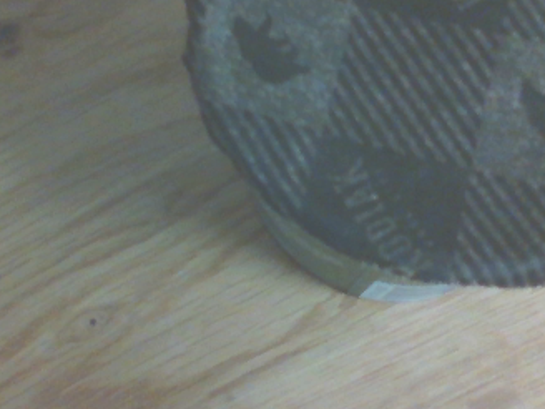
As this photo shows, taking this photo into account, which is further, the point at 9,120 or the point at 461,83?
the point at 9,120

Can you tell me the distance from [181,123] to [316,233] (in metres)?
0.102

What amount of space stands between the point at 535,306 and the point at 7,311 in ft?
0.432

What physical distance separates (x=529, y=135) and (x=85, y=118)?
0.420 ft

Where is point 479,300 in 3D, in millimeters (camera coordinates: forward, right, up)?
(257, 51, -24)

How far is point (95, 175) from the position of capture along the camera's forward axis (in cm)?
25.9

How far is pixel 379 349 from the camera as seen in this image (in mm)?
252

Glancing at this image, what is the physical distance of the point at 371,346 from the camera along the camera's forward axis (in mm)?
252

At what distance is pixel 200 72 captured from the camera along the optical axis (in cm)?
17.6

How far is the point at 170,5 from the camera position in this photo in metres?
0.272

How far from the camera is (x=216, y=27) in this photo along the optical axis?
17.7 cm

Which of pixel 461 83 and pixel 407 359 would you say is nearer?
pixel 461 83

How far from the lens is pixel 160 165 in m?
0.261

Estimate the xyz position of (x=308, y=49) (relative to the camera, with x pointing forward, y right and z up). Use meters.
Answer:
(0.177, 0.006, 0.027)

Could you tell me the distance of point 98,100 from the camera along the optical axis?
26.4cm

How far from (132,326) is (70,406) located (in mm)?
24

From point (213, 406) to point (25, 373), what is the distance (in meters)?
0.047

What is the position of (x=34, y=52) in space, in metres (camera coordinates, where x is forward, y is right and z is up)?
(0.266, -0.064, 0.041)

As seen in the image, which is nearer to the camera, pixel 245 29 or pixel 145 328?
pixel 245 29

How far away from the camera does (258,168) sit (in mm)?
172
